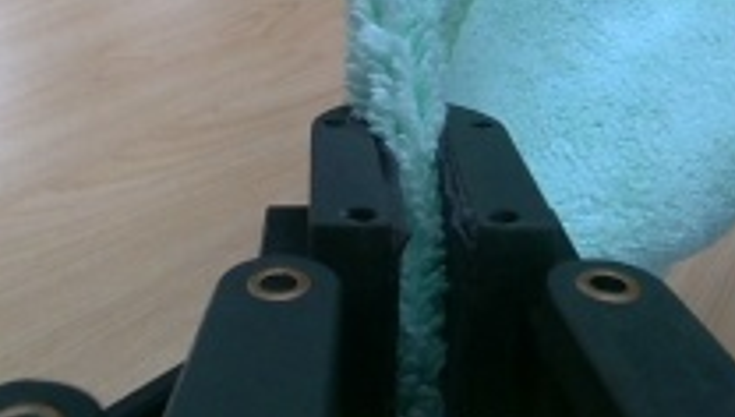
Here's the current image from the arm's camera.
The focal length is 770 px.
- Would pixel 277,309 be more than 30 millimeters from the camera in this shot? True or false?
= True
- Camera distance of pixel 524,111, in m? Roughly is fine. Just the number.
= 0.15
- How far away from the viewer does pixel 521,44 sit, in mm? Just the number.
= 154
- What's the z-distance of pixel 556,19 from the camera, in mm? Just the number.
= 159
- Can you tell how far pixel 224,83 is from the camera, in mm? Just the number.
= 366
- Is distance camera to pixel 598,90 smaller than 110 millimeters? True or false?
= False
